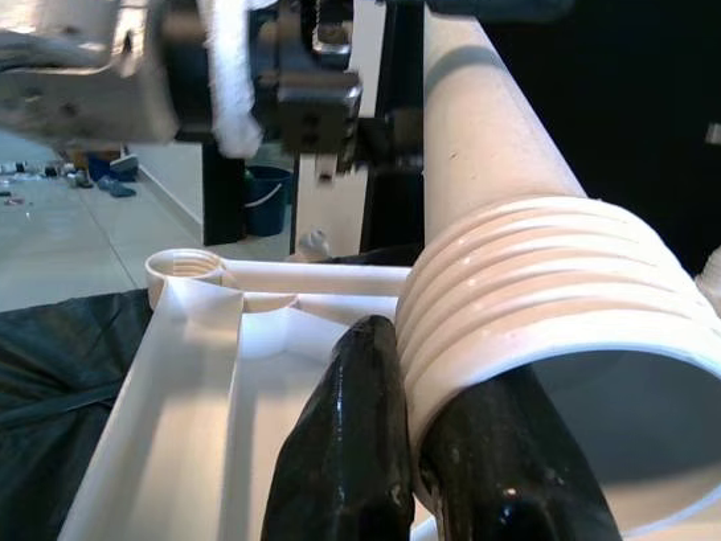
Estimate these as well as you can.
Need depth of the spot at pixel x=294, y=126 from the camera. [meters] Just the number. 0.188
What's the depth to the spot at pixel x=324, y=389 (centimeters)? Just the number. 7.0
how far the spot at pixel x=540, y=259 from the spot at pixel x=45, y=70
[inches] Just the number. 6.2
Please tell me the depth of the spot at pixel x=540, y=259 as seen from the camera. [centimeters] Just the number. 6.9
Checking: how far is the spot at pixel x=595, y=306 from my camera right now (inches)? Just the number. 2.4
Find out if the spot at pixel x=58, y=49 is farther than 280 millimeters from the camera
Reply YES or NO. NO
